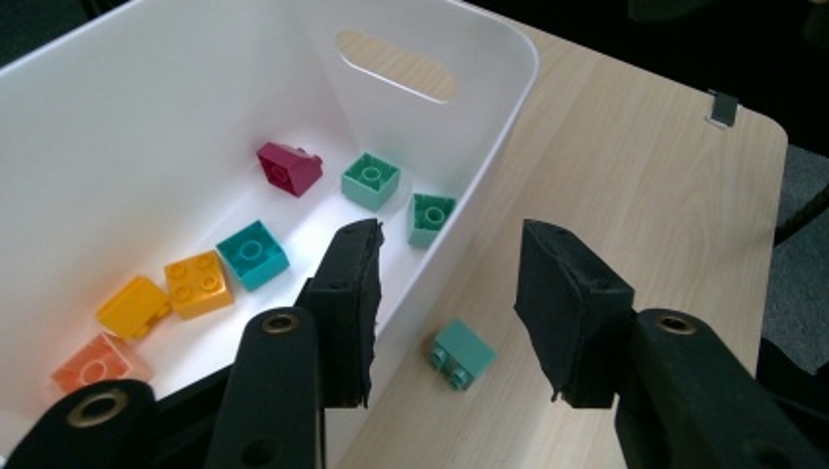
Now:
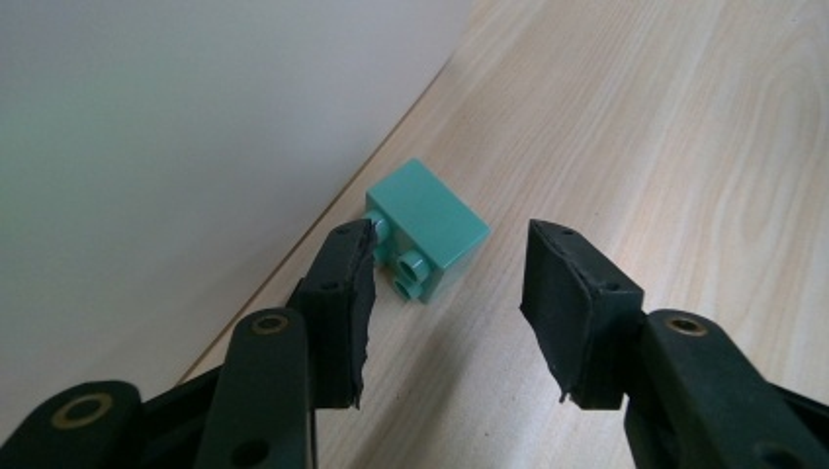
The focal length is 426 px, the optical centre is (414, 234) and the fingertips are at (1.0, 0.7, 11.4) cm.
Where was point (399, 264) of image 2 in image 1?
[451, 373]
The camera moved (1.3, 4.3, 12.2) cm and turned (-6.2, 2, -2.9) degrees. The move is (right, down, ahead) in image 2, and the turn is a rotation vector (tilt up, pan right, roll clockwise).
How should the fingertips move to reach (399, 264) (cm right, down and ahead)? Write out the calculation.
In image 1: (451, 373)
Lens distortion: small
Without the rotation = (451, 373) rotated by (6.2, -2, 2.9) degrees = (429, 325)
Parallax in y = 325 - 264 = 61 px
Pixels from centre = 325 - 234 = 91 px
Depth = (focal length * move down - pixels from centre * move ahead) / parallax = (426 * 4.3 - 91 * 12.2) / 61 = (1831.8 - 1110.2) / 61 = 721.6 / 61 = 11.8 cm
Right of the camera = (x - centre x) * depth / focal length = (399 - 414) * 11.8 / 426 = -0.4 cm
Down from the camera = (y - centre y) * depth / focal length = (264 - 234) * 11.8 / 426 = 0.8 cm
Offset = (right, down, depth) - fingertips = (-0.4, 0.8, 11.8) - (1.0, 0.7, 11.4) = (-1.4, 0.1, 0.4) cm
Between the fingers? yes
